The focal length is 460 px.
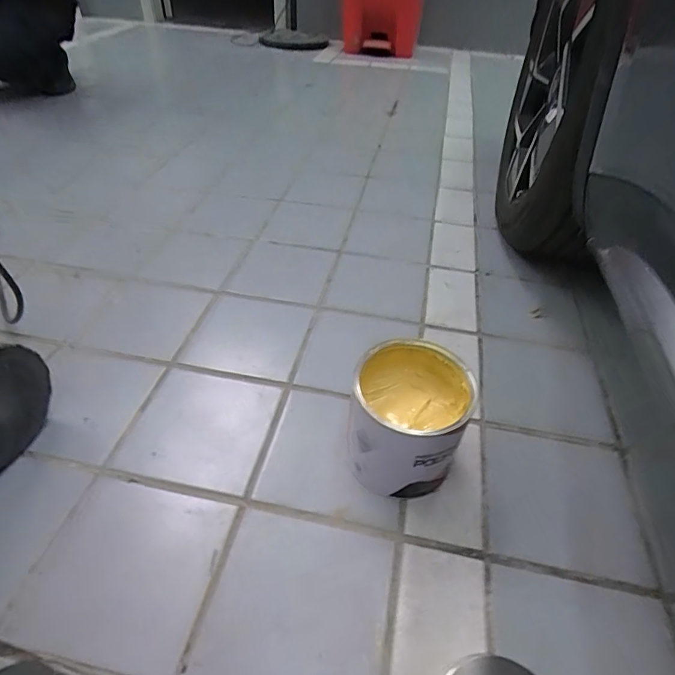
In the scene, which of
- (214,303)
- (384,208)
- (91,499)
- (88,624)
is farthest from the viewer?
(384,208)

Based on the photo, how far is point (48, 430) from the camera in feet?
2.24

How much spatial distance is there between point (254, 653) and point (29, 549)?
0.998 feet

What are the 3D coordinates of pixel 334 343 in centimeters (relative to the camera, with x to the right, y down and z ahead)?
(-0.6, 1.3, 93.8)

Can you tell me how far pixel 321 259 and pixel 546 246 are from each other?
1.573 feet

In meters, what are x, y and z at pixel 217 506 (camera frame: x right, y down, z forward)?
(-0.159, 0.223, 0.607)

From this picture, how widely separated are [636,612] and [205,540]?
20.32 inches

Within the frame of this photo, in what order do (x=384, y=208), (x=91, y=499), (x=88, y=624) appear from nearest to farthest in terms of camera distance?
(x=88, y=624)
(x=91, y=499)
(x=384, y=208)

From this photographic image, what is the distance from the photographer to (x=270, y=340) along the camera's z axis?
967 millimetres

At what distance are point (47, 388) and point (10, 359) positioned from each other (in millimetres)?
101

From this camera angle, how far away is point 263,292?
1021mm

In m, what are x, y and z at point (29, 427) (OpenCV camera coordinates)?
(-0.427, 0.124, 0.637)

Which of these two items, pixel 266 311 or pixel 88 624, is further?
pixel 266 311

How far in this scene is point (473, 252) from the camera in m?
1.12

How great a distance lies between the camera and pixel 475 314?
0.94 metres

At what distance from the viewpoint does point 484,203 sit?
51.92 inches

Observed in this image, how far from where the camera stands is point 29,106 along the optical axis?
137.7cm

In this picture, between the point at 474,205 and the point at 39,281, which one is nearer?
the point at 39,281

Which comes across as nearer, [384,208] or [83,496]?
[83,496]

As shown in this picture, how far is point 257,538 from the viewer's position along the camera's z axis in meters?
0.58

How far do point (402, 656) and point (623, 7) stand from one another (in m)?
0.81

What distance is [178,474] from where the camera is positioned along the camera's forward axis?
2.095ft

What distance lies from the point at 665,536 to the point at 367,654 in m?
0.41
